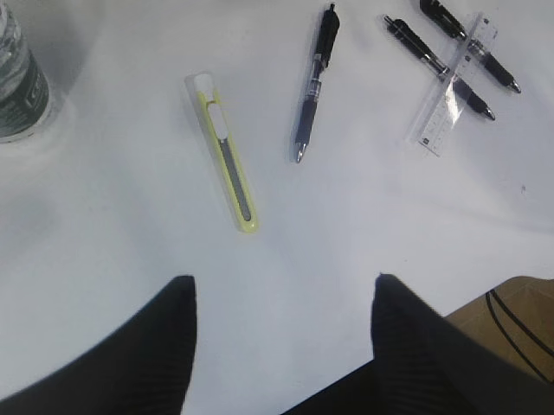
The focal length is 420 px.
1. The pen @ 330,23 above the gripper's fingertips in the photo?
yes
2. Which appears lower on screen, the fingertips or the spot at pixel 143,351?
the spot at pixel 143,351
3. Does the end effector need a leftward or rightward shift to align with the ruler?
right
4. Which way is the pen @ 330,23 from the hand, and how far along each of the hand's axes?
4.1 cm to the right, 7.7 cm up, 30.0 cm forward
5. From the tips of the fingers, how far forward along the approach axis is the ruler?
30.6 cm
